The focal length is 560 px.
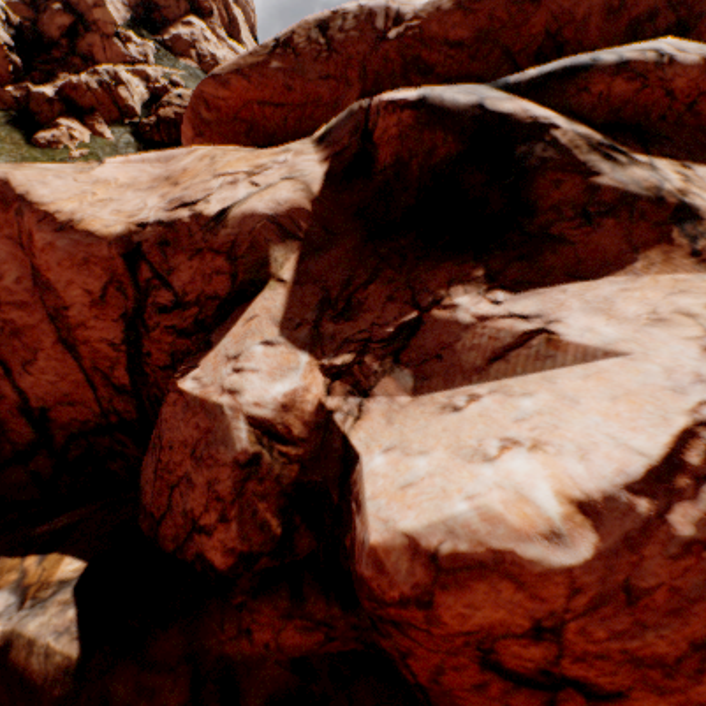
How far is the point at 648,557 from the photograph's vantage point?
7237mm

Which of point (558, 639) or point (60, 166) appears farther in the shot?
point (60, 166)

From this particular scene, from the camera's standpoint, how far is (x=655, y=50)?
52.5 feet

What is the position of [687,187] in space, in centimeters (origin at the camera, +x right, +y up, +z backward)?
(753, 382, -1359)

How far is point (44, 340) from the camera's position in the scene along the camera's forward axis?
1673 cm

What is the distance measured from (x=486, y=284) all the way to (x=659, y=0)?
1267cm

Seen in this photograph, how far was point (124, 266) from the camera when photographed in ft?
50.8

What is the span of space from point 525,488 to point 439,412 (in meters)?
3.20

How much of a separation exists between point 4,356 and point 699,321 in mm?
18733

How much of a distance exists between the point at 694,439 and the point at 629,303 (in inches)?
158

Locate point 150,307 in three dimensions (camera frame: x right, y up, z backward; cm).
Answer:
(-579, 132, -1539)

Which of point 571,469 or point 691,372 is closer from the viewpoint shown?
point 571,469

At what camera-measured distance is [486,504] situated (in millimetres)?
8010

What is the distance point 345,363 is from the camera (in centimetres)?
1240

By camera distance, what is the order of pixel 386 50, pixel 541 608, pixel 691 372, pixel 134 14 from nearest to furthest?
1. pixel 541 608
2. pixel 691 372
3. pixel 386 50
4. pixel 134 14

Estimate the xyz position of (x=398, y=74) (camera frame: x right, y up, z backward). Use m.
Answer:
(1.60, 10.34, -20.69)

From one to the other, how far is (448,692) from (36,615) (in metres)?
7.57

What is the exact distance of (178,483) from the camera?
38.8 feet

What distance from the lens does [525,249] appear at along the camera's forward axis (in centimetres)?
1358

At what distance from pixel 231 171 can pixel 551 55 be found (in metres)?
11.2

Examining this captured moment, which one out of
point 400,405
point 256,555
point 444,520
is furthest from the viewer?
point 400,405

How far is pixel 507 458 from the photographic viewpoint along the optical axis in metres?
8.76

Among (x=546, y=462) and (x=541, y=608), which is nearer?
(x=541, y=608)
